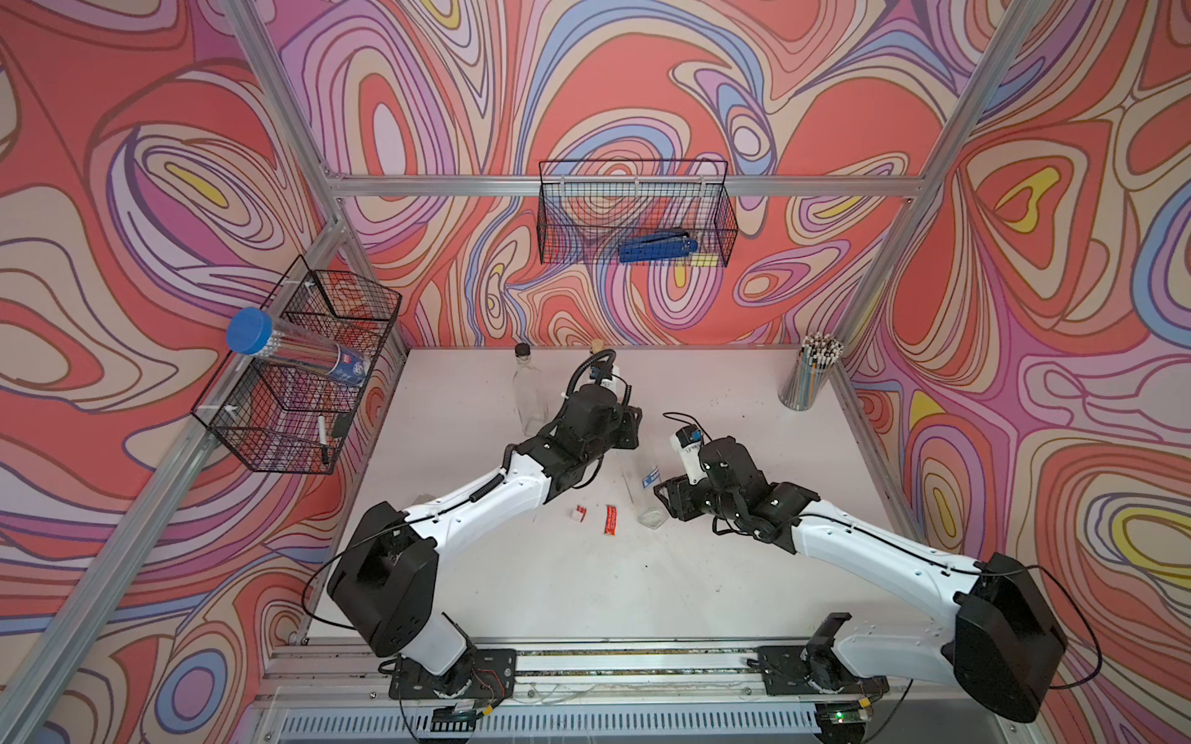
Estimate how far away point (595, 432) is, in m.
0.647
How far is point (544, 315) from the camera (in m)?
1.182
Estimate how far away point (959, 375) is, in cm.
83.8
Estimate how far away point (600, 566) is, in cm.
87.5
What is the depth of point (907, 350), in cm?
99.4
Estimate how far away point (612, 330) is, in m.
1.238
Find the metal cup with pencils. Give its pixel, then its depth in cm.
(819, 351), 96.8 cm
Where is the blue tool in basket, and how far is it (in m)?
(659, 246), 0.829 m
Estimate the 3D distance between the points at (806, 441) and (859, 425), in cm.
14.9
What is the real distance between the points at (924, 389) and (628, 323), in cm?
68.0
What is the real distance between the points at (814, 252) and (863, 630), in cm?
78.8
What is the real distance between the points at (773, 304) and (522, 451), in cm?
83.5
